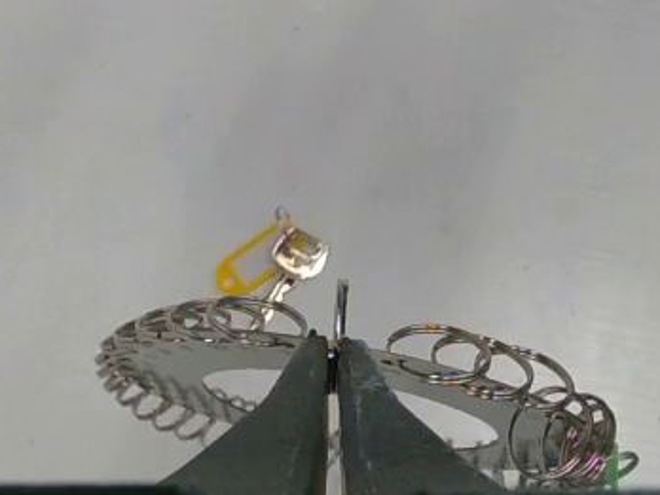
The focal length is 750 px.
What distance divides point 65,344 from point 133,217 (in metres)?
0.074

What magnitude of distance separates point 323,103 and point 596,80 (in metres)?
0.138

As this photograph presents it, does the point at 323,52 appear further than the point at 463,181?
Yes

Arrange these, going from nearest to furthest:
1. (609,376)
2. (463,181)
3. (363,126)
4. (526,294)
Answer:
(609,376) → (526,294) → (463,181) → (363,126)

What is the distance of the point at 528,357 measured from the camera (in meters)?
0.312

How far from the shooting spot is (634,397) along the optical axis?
0.305 meters

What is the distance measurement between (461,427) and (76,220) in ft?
0.759

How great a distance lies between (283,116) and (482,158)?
10.8 centimetres

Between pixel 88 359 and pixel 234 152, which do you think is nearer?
pixel 88 359

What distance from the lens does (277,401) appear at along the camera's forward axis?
10.7 centimetres

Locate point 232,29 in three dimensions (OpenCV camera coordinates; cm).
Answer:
(-5.6, -12.4, 42.8)

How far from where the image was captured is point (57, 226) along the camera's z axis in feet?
1.324

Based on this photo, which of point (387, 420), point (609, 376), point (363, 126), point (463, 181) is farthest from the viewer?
point (363, 126)

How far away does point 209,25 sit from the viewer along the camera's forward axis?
1.419 feet

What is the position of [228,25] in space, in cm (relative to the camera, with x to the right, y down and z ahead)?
(-5.8, -12.7, 43.0)

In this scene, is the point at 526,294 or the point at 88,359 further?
the point at 88,359

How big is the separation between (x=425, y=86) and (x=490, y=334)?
136 millimetres

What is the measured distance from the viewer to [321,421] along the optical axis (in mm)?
100

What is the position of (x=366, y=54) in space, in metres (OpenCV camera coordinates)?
(0.020, -0.103, 0.400)

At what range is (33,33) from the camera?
463 millimetres

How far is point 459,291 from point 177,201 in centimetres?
15.5

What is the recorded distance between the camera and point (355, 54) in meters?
0.402

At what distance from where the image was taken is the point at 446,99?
1.243 feet
